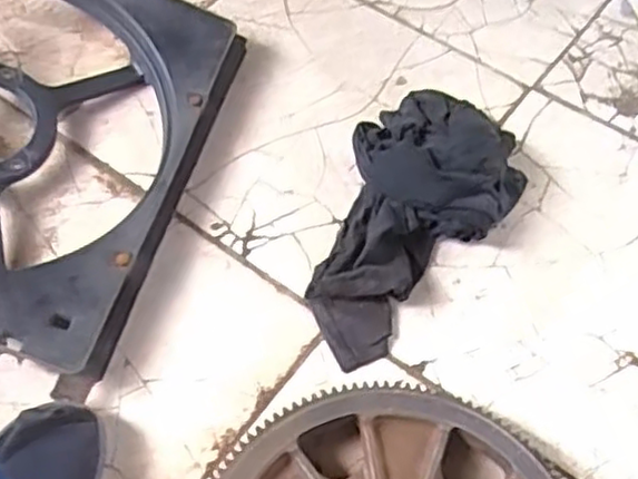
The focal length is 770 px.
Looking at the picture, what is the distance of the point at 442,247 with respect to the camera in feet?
2.63

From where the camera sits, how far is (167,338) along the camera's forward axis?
748 millimetres

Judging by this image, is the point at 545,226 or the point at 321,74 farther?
the point at 321,74

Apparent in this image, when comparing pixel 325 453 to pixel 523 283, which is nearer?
pixel 325 453

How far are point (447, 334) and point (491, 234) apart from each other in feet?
0.42

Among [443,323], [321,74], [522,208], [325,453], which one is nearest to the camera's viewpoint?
[325,453]

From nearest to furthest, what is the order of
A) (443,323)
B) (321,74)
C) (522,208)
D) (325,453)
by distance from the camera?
(325,453), (443,323), (522,208), (321,74)

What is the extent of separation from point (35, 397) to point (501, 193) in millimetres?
501

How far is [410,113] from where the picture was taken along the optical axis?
0.87m

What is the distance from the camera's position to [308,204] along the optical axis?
2.733 ft

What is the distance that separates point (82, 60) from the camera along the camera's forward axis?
95.5 centimetres

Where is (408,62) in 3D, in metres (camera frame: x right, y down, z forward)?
(0.110, -0.217, 0.952)

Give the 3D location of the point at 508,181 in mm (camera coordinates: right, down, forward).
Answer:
(206, -64, 842)

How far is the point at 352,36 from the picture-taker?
98.4 cm

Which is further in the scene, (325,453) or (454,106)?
(454,106)

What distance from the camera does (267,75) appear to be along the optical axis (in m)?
0.94

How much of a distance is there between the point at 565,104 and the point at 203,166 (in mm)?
435

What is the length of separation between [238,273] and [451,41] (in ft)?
1.38

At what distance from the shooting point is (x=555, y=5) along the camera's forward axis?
1008 mm

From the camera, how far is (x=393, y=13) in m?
1.01

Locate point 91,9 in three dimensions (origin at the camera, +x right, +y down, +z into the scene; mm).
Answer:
(-265, -268, 904)

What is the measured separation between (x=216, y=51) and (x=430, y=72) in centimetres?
25.9

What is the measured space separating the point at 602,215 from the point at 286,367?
38.0cm
